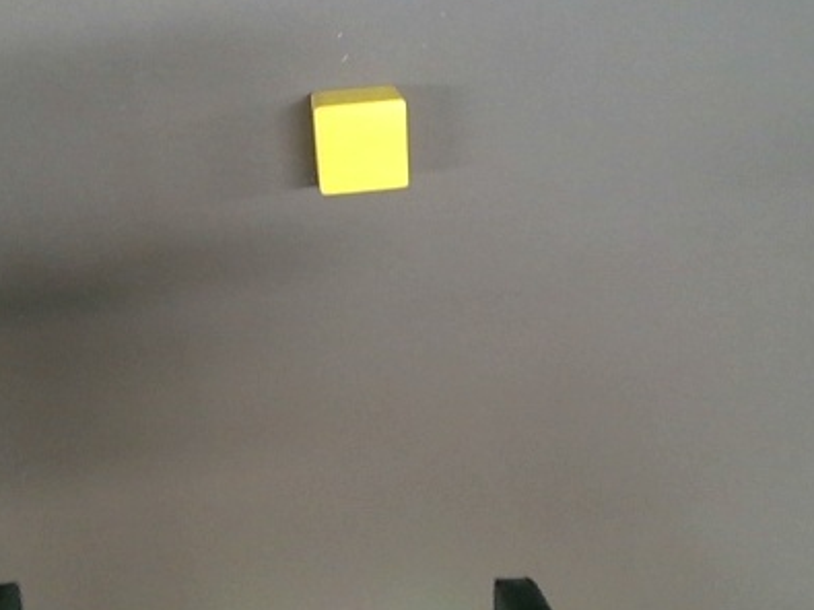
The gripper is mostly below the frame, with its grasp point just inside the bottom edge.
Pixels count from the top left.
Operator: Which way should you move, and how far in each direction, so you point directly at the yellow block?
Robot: 0.040 m right, 0.125 m up
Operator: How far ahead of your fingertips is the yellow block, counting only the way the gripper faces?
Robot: about 0.290 m
